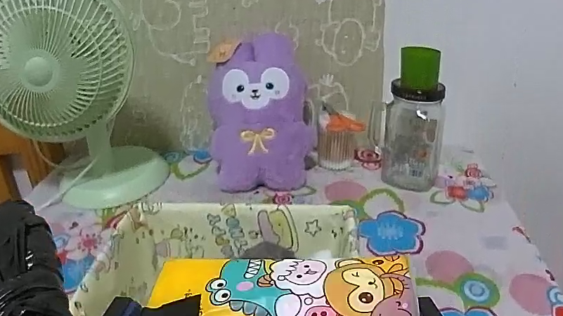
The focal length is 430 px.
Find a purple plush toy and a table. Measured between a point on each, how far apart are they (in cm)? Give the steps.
Purple plush toy: pixel (258, 121), depth ≈ 55.6 cm
Table: pixel (507, 265), depth ≈ 41.8 cm
Difference in the image plane ≈ 32.4 cm
Depth difference = 55.6 - 41.8 = 13.8 cm
Distance = √(difference in the image plane² + depth difference²) = √(32.4² + 13.8²) = 35.2 cm
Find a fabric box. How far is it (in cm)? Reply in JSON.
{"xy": [135, 234], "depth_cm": 36.3}
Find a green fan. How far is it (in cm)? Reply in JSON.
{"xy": [54, 69], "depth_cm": 42.6}
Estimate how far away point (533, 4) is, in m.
0.55
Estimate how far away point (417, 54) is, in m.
0.49
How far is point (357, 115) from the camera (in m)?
0.67
